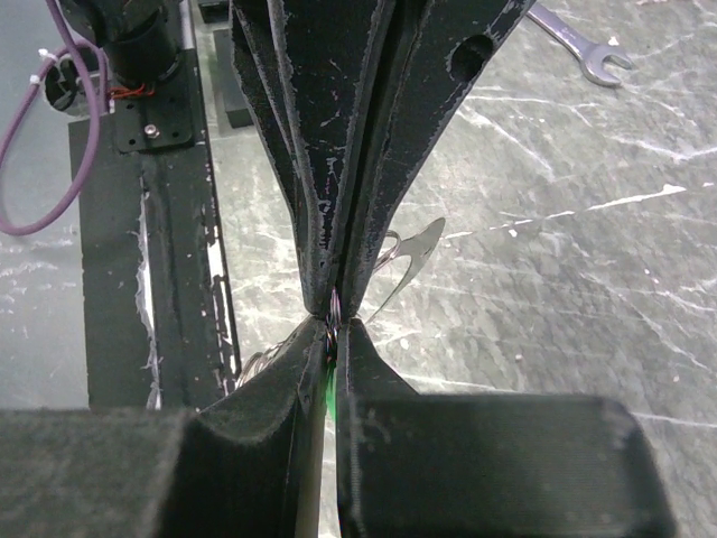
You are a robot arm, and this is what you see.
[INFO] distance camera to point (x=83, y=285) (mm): 407
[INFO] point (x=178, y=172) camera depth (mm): 447
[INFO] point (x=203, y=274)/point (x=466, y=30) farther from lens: point (x=203, y=274)
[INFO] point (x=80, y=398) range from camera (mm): 378
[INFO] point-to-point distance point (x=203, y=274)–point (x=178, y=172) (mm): 104
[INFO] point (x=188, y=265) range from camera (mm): 418
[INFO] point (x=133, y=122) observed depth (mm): 455
